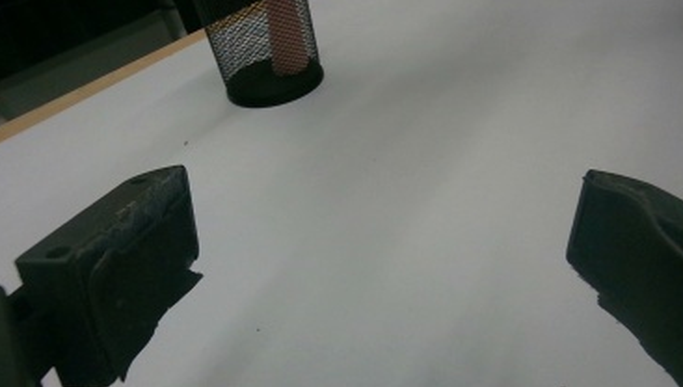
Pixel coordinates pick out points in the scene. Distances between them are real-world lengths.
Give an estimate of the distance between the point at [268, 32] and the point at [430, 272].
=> 0.212m
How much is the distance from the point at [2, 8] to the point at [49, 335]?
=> 1.801m
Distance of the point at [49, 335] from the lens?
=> 0.063m
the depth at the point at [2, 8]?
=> 1.368m
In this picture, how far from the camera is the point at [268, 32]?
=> 0.294m
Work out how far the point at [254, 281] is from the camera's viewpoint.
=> 0.189m
